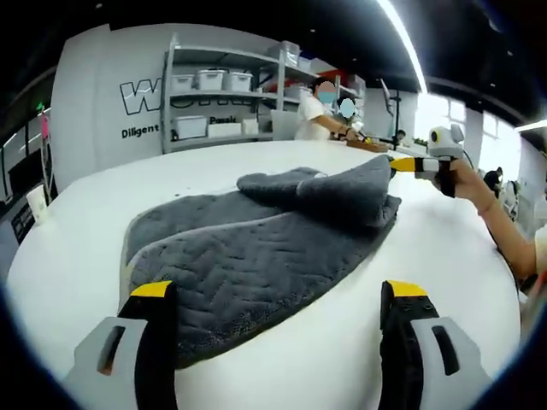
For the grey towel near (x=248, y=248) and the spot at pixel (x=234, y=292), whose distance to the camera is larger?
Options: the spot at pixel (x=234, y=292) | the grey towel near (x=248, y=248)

the grey towel near (x=248, y=248)

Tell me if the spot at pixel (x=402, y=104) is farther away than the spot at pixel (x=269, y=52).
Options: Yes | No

Yes

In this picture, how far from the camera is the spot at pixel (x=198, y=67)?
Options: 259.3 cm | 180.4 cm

180.4 cm

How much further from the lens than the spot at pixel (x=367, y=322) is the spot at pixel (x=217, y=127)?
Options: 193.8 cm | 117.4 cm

193.8 cm

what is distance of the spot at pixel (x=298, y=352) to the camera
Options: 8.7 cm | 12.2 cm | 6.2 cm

8.7 cm

